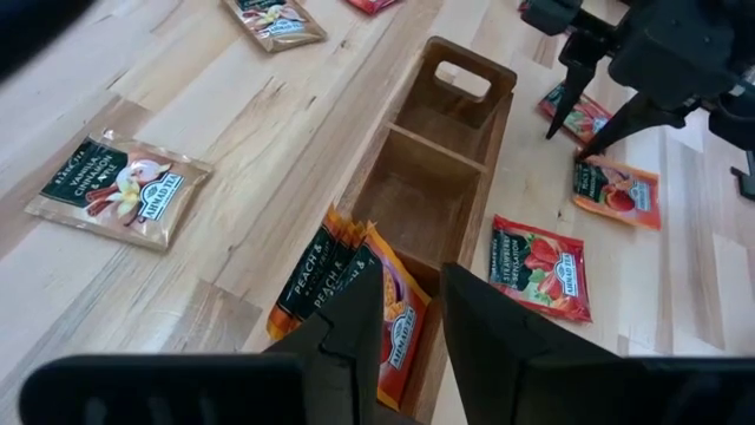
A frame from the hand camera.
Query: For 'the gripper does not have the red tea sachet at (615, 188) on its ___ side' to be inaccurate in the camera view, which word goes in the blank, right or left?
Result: right
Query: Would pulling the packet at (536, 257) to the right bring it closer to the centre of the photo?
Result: no
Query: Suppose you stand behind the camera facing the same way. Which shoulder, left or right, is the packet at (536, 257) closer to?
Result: right
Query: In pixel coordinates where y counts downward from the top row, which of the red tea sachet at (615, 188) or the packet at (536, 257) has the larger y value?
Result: the packet
